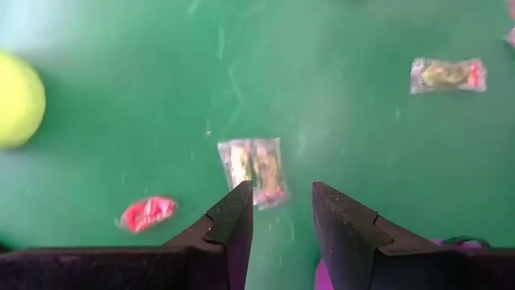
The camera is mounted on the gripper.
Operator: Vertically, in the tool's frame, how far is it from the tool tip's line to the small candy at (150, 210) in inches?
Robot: down 4.0 inches
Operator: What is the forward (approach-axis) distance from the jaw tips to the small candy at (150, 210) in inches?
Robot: 5.5 inches
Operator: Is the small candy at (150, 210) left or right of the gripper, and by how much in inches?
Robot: left 5.0 inches
